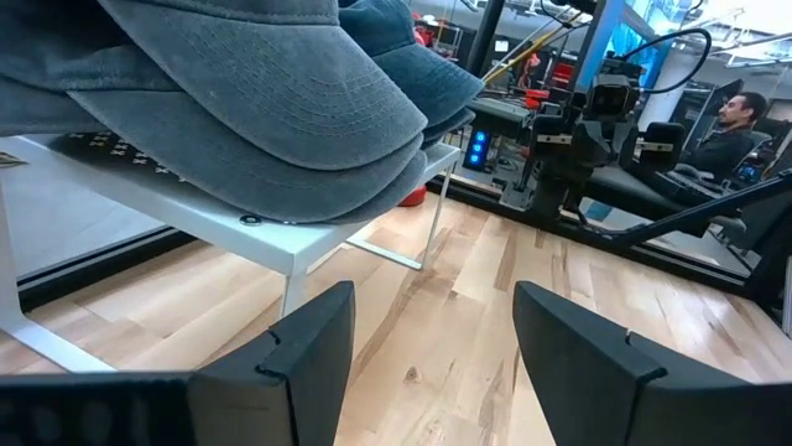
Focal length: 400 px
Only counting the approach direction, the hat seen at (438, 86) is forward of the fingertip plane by 27.8 cm.
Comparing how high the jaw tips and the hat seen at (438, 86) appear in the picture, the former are lower.
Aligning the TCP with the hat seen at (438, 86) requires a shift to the right.
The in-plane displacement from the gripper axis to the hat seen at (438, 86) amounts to 2.3 cm to the right and 5.1 cm up.
